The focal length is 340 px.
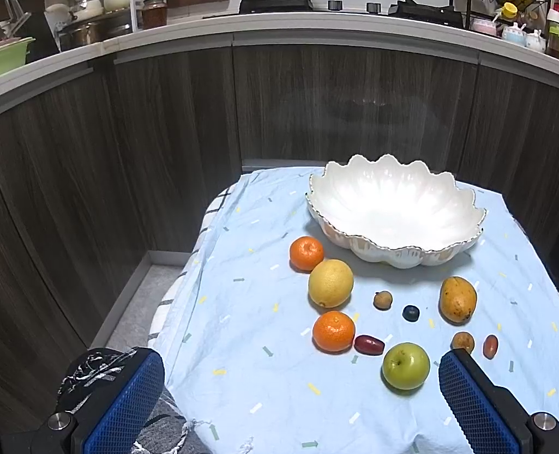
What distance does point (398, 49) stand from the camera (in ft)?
2.178

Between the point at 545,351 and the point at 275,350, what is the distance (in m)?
0.345

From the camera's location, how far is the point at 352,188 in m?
0.595

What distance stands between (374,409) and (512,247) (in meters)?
0.385

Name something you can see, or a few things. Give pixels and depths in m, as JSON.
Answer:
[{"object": "striped blanket", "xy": [197, 452], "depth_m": 0.223}, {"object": "mango", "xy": [457, 300], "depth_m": 0.357}, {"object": "green apple", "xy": [405, 365], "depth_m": 0.285}, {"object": "yellow lemon", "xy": [330, 283], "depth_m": 0.378}, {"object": "empty white scalloped bowl", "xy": [461, 226], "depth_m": 0.486}, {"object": "light blue cloth", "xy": [251, 376], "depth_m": 0.323}]

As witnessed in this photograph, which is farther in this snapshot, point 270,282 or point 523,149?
point 523,149

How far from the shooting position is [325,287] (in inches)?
14.88

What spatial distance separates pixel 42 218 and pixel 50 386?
1.339ft

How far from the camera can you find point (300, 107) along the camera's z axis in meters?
0.790

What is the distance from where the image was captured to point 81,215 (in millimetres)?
777

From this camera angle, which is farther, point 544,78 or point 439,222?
point 544,78

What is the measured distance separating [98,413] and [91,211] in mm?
892

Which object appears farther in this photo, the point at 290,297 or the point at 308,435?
the point at 290,297

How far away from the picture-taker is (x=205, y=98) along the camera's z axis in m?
0.808

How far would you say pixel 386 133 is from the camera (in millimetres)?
790

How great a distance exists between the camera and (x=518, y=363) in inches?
11.69

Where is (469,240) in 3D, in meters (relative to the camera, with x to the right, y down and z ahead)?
(0.260, 0.014, 0.408)

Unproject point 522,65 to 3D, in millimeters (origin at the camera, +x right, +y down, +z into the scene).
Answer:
(586, -422, 599)
